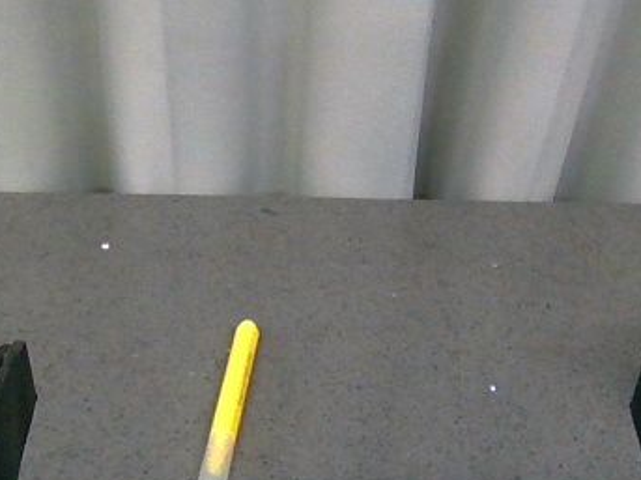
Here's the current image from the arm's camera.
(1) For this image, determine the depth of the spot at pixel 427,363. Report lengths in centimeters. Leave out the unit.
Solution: 50.0
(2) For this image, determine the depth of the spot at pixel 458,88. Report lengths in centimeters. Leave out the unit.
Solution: 66.7
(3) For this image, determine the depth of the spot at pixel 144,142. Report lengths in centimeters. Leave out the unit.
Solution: 61.9
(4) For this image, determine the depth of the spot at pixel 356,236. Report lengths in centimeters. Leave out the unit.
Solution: 62.0
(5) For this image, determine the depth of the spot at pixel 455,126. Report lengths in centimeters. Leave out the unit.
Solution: 68.8
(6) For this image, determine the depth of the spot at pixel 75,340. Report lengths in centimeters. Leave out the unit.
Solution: 49.1
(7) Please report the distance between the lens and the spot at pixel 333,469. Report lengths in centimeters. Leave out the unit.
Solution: 42.2
